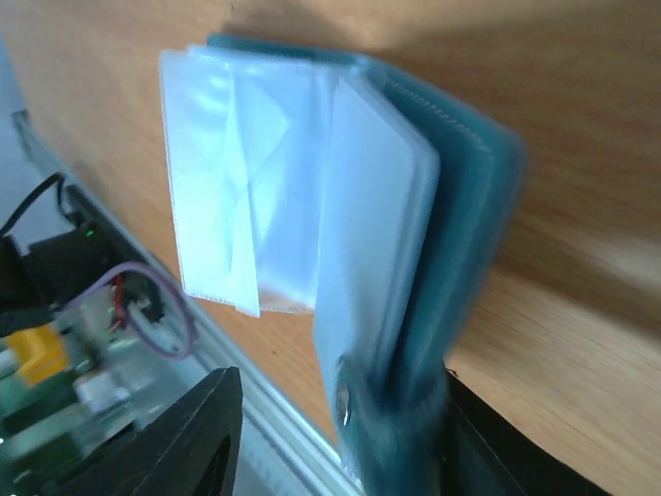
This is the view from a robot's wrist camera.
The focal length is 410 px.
(1) Of the two, pixel (588,389) and pixel (180,195), which one is farther back? Answer in JSON.
Solution: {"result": "pixel (180,195)"}
(2) Report the depth difference of pixel (80,378) with respect to pixel (549,432). (in mm) Answer in JSON.
Solution: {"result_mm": 662}
(3) Give me the depth of pixel (636,205). (in mm) Answer in JSON.
Solution: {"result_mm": 85}
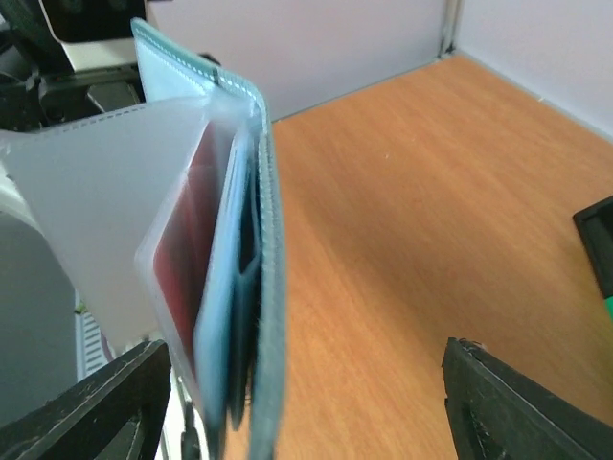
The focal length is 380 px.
(4) Of the two, pixel (309,29) and pixel (598,189), which one is farther back? Answer in JSON.
Solution: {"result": "pixel (309,29)"}
(5) Report the depth difference of pixel (421,65) with respect to pixel (321,159). (in mm) Answer in JSON.
Solution: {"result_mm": 232}
(6) Give me the depth of pixel (122,391). (in mm) Answer in JSON.
Solution: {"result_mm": 72}
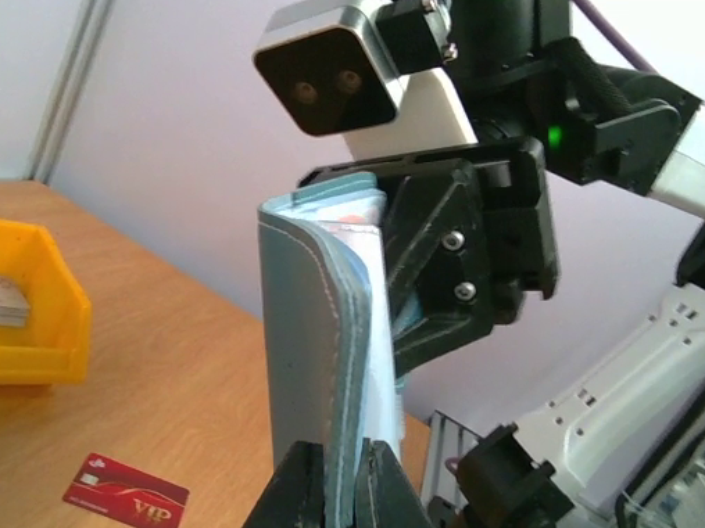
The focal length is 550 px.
(7) Report the depth difference of pixel (219,104) with respect to pixel (135,336). (in mm) Answer in JSON.
Solution: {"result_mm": 182}
(8) Give me the depth of pixel (597,294). (in mm) Answer in JSON.
Solution: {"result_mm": 718}
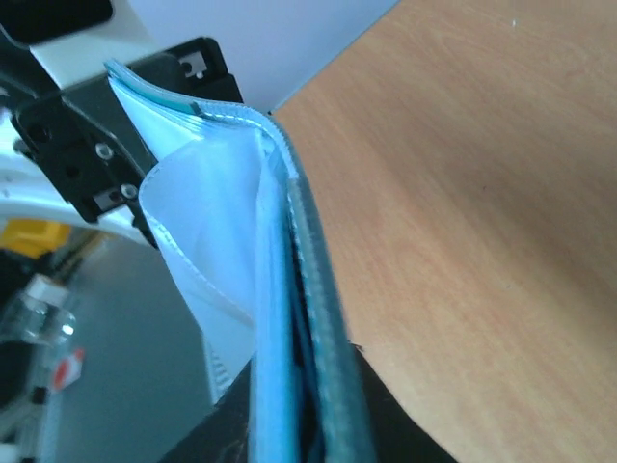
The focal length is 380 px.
(9) Report the depth difference of pixel (411,110) with respect to pixel (577,427). (in mm) Answer in JSON.
Solution: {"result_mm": 211}
(10) Give me the depth of pixel (105,104). (in mm) Answer in JSON.
Solution: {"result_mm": 145}
